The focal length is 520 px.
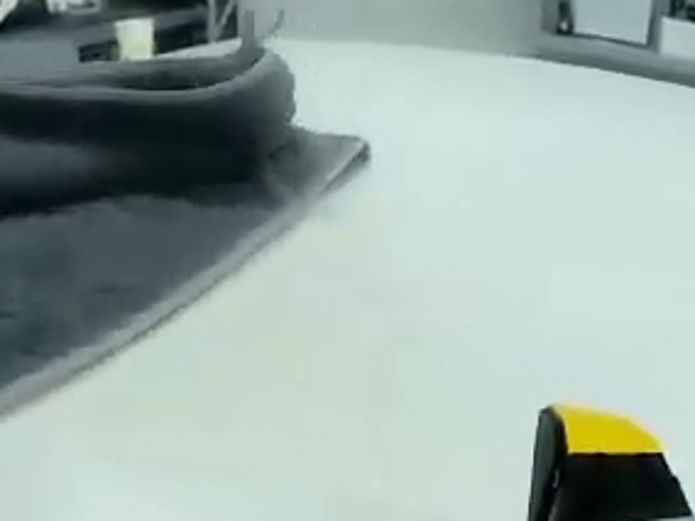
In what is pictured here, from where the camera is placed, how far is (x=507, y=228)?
1.039 ft

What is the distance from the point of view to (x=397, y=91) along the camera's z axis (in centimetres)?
64.6

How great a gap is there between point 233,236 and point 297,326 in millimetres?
84

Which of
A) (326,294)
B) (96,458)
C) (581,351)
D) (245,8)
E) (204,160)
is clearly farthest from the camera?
(245,8)

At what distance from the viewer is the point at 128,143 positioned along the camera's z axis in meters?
0.299

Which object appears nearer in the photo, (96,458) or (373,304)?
(96,458)

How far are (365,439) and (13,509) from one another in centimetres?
11.9

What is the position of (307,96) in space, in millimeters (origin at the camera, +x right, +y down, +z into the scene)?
(-45, -197, 600)

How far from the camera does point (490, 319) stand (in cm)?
23.7

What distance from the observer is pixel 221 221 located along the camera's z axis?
297 millimetres

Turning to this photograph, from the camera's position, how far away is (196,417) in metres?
0.175

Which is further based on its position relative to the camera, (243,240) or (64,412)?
(243,240)

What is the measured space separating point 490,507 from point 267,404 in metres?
0.089

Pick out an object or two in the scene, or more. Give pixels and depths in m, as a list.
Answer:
- white table [588, 226]: 0.323 m

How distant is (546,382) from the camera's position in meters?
0.201

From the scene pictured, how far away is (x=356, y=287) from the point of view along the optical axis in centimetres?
25.7

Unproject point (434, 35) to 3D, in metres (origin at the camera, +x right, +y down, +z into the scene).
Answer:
(0.506, -1.161, 2.544)

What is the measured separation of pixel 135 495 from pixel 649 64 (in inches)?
91.41
